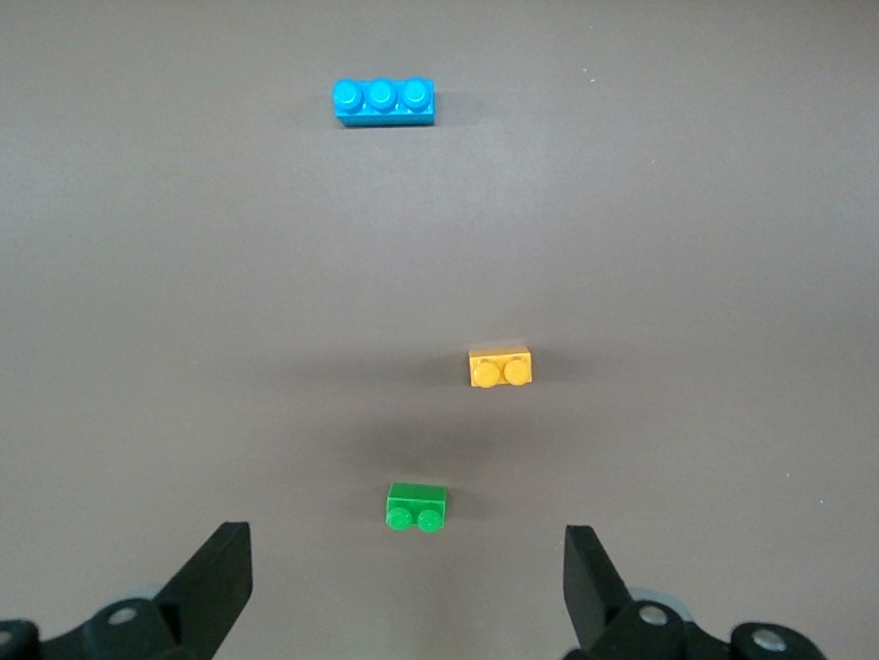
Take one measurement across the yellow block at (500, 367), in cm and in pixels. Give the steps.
Actual size: about 6.3 cm
Edge pixels: (469, 370), (531, 365)
Size in the image = sqrt((531 - 469)^2 + (370 - 365)^2) = 62 px
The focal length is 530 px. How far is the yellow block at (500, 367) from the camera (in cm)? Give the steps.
Depth = focal length * actual size / size in the image = 530 * 6.3 / 62 = 53.9 cm
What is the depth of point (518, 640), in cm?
64.0
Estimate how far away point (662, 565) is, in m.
0.621
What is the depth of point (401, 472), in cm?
60.5
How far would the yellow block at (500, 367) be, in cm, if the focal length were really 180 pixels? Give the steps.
Depth = focal length * actual size / size in the image = 180 * 6.3 / 62 = 18.3 cm
